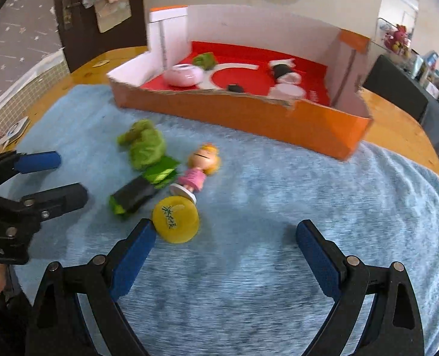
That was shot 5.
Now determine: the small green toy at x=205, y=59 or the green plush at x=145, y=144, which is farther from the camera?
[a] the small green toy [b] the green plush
[a]
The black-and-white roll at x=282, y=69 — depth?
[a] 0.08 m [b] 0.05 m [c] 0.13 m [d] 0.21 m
[d]
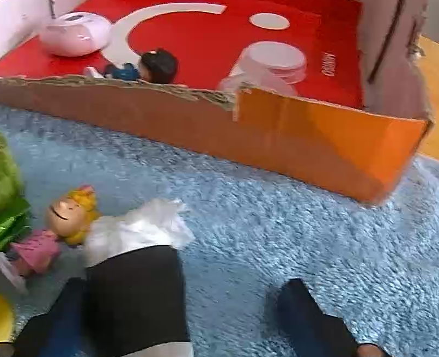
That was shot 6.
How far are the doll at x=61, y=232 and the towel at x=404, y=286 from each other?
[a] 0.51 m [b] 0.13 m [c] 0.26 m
[b]
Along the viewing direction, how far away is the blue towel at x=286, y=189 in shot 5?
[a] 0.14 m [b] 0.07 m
[a]
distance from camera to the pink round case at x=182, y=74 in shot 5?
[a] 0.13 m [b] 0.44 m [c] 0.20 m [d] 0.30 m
[c]
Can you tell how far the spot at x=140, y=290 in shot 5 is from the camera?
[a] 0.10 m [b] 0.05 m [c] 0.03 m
[a]
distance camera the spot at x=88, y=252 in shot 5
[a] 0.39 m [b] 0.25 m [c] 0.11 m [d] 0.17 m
[c]
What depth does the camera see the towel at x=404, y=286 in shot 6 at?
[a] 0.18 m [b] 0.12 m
[b]
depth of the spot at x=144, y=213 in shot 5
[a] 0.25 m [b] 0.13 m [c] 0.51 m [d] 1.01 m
[b]
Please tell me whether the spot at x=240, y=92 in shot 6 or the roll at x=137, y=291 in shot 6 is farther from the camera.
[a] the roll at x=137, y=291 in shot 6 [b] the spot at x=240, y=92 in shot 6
[b]
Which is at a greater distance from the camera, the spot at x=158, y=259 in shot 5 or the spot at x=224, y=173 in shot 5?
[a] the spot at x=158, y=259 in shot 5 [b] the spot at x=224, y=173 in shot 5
[b]
